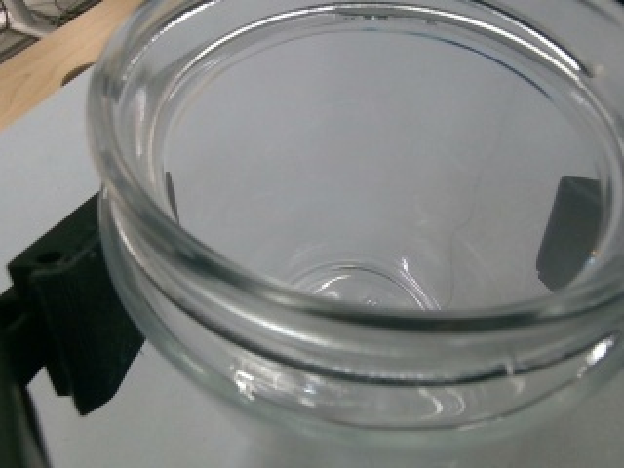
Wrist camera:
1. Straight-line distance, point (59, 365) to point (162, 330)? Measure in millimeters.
19mm
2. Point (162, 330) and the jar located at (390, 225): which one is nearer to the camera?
point (162, 330)
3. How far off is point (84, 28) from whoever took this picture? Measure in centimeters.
38.8cm
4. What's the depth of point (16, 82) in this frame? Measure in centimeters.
34.4cm
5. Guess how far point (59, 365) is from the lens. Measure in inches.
2.9in
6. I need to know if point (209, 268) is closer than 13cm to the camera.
yes
